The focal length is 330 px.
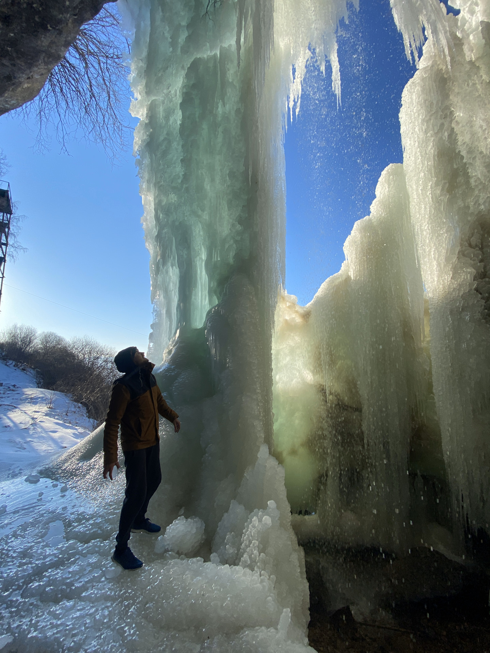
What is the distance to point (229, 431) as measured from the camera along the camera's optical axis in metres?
2.63

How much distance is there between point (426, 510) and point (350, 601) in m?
1.12

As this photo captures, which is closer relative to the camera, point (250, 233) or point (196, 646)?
point (196, 646)

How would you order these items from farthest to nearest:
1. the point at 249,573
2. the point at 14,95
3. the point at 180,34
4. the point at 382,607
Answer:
the point at 180,34, the point at 14,95, the point at 382,607, the point at 249,573

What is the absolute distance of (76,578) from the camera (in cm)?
166

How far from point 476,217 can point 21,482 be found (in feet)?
16.3

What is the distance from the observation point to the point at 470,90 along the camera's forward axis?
3.09 m

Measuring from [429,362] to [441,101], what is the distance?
8.29 feet

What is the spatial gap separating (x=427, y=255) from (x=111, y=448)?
3.04 metres

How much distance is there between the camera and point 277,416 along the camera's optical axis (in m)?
3.75

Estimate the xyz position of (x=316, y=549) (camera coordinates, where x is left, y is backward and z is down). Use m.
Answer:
(-0.62, -2.87, 1.92)

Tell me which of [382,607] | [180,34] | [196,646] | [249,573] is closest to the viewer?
[196,646]

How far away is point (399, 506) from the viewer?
9.69ft

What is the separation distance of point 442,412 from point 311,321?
5.39 feet

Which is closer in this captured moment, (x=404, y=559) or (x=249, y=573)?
(x=249, y=573)

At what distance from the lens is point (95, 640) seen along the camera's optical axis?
129cm

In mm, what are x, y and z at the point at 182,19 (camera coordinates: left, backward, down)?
(642, -3449, -3179)

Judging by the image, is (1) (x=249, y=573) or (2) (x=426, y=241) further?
(2) (x=426, y=241)

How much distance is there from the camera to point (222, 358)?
2.93 m

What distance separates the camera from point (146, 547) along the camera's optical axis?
194 cm

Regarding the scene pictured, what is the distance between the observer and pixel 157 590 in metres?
1.56

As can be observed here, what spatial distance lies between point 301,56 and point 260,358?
10.4 ft

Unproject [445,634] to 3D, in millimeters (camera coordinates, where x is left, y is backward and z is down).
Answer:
(-1344, -2238, 2070)
